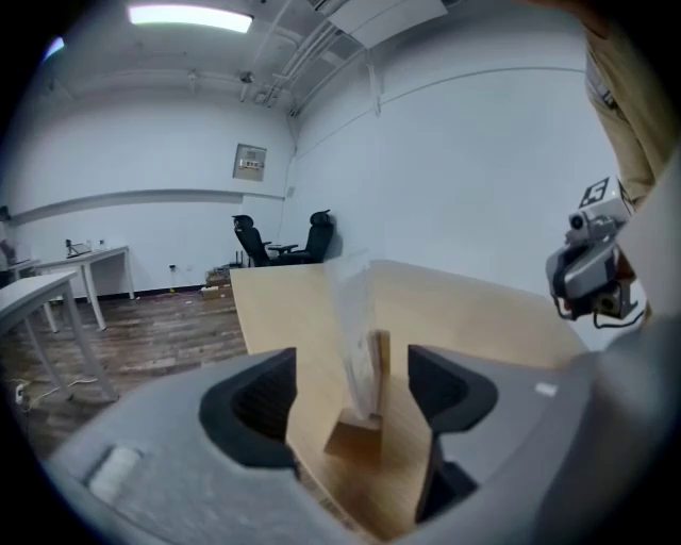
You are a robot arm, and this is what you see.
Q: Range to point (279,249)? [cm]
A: roughly 164 centimetres
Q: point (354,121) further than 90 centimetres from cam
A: yes
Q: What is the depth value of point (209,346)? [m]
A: roughly 0.97 metres
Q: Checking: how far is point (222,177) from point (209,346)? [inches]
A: roughly 82 inches
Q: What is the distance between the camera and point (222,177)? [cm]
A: roughly 168 centimetres
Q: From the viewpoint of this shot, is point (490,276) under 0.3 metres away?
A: no
